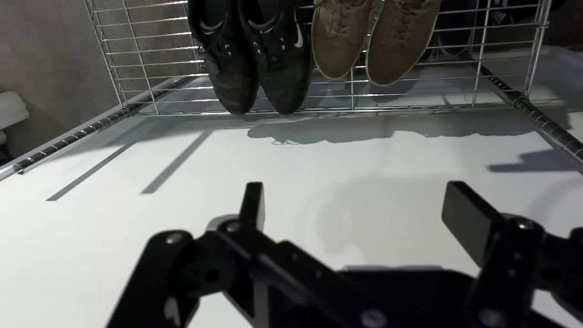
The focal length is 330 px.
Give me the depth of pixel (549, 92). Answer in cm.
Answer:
79.3 cm
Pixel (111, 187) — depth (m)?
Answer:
0.609 m
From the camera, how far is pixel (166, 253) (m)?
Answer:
0.101 m
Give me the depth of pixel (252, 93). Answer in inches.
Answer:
29.5 in
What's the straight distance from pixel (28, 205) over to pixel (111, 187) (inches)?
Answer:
5.3 in
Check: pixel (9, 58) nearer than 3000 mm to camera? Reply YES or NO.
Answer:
YES
